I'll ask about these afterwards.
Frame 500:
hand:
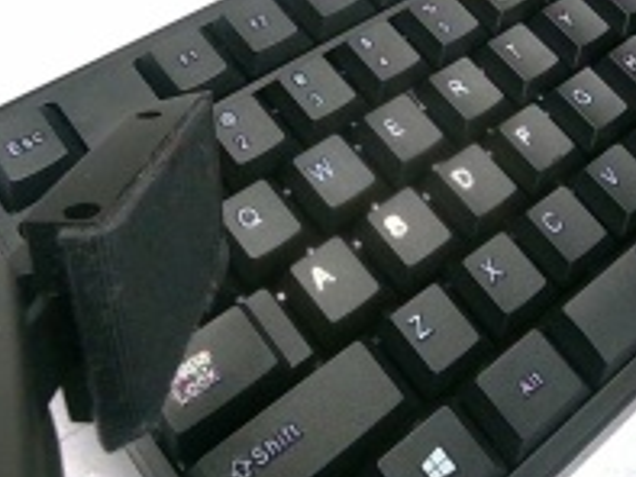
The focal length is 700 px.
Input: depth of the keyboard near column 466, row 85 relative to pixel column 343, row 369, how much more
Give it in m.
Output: By about 0.026 m.
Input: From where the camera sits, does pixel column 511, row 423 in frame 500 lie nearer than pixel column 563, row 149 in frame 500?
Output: yes
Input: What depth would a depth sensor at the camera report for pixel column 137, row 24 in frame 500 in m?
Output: Pixel column 137, row 24 in frame 500 sits about 0.184 m away.
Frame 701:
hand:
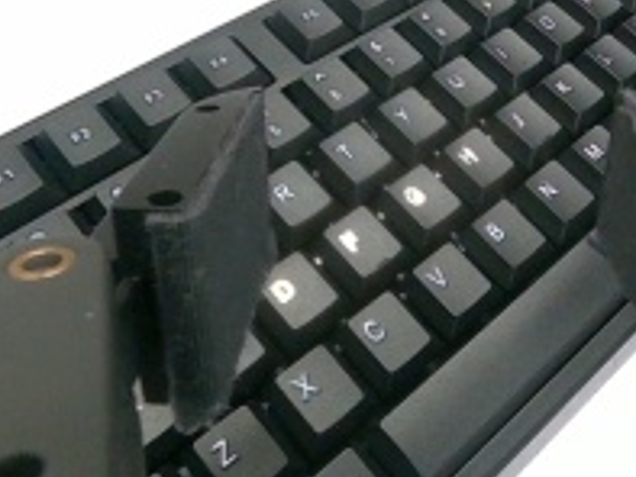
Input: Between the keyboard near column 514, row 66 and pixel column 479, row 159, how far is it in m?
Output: Roughly 0.034 m in a straight line.
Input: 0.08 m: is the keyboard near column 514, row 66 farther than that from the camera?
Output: yes
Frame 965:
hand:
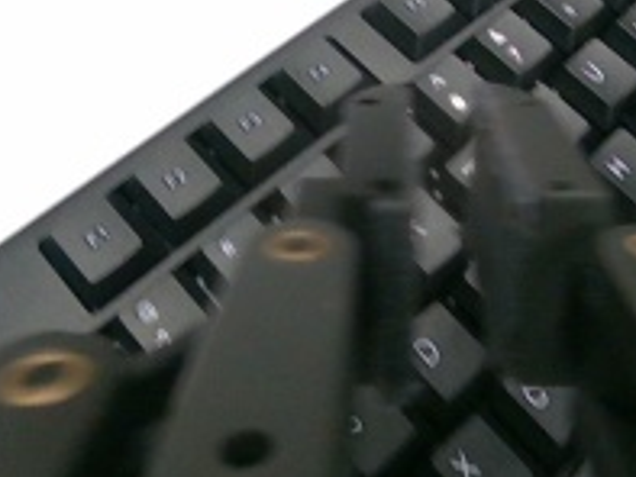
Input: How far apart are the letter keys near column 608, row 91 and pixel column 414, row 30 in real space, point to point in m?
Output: Straight line: 0.045 m.
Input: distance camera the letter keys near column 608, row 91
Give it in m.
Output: 0.146 m or so.
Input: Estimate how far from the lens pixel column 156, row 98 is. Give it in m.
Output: 0.173 m, roughly.
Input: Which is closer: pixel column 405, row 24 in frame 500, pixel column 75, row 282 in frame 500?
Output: That would be pixel column 75, row 282 in frame 500.
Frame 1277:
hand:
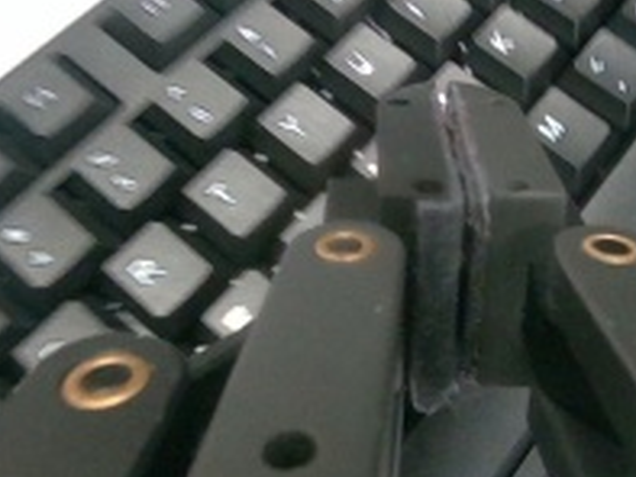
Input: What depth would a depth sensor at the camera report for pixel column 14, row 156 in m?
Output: Depth: 0.134 m.
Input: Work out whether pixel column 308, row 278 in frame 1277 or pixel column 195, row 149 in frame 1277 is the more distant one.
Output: pixel column 195, row 149 in frame 1277
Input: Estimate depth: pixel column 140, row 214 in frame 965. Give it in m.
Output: 0.143 m or so.
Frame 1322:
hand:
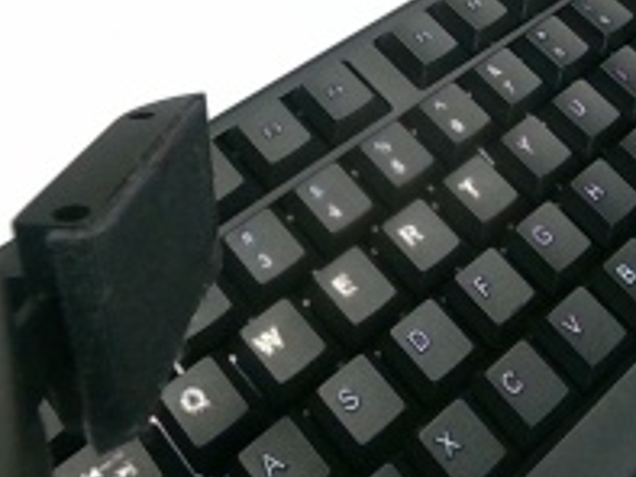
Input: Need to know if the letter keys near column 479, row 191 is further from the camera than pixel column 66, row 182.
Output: yes
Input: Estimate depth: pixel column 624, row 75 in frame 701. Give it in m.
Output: Somewhere near 0.184 m.
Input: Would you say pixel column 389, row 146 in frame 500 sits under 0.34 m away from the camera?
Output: yes
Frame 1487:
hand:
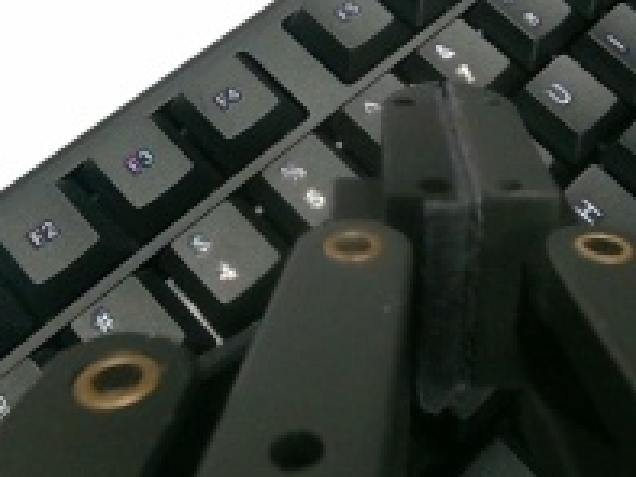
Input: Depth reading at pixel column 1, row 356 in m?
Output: That's 0.114 m.
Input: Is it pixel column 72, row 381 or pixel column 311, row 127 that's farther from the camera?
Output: Pixel column 311, row 127 is farther.
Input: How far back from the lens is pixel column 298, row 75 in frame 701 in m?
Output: It's about 0.180 m away.
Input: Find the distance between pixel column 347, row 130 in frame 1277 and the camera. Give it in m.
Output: Around 0.132 m.
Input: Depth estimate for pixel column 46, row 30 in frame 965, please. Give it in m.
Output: Estimated at 0.183 m.
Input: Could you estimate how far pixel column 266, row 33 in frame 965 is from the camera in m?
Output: Maybe 0.181 m.
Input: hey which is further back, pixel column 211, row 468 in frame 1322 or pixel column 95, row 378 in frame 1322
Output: My answer is pixel column 211, row 468 in frame 1322.
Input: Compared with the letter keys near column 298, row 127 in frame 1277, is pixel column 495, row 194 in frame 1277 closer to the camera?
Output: yes
